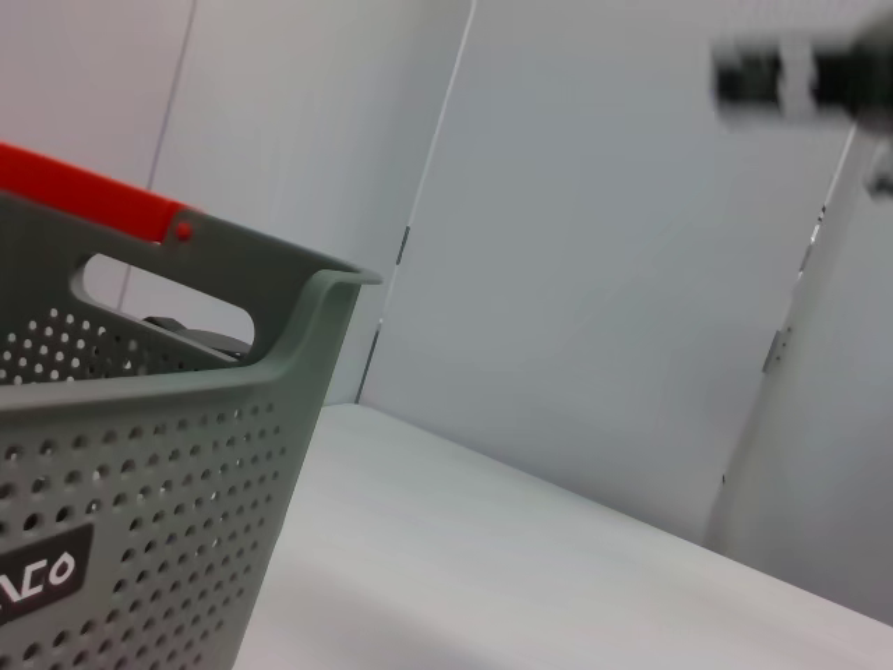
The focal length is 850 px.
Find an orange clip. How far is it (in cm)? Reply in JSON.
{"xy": [84, 196], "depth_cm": 43.9}
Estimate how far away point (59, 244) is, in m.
0.443
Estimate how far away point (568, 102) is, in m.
0.882
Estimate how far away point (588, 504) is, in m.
0.846
